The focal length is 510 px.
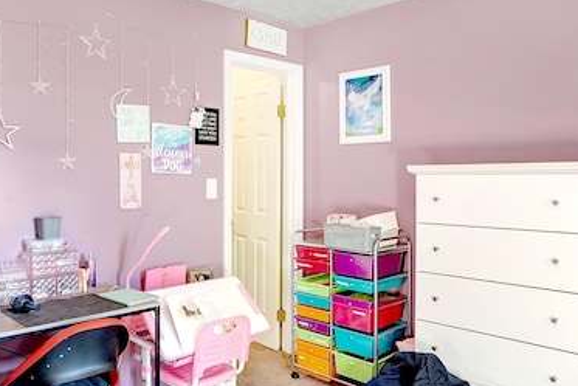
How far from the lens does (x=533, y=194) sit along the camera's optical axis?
8.14ft

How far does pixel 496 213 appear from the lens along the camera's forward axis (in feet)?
8.50

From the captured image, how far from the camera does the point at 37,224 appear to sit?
238 cm

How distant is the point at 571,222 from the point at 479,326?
2.16 ft

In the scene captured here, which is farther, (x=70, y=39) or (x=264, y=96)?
(x=264, y=96)

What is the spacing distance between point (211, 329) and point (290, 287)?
58.0 inches

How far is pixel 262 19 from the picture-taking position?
3.50 meters

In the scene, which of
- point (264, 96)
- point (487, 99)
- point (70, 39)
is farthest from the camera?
point (264, 96)

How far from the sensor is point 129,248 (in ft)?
9.23

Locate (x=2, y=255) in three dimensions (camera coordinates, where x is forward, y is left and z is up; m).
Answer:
(2.29, 1.36, -0.30)

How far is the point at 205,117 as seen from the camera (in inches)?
124

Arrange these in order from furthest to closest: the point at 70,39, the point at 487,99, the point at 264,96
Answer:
1. the point at 264,96
2. the point at 487,99
3. the point at 70,39

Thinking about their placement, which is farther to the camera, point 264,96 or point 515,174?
point 264,96

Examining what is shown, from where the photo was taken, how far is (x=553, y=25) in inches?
109

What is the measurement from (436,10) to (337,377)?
7.67 ft

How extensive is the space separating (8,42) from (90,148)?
0.65 metres

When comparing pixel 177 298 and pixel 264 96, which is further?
pixel 264 96

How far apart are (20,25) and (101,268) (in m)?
1.31

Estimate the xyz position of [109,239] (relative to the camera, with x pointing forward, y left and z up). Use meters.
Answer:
(2.71, 0.99, -0.26)

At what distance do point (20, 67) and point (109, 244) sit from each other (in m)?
1.02

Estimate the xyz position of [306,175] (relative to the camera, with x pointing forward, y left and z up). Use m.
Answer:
(3.87, -0.11, 0.13)

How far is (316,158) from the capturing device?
380 cm

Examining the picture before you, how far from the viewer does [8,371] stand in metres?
2.36
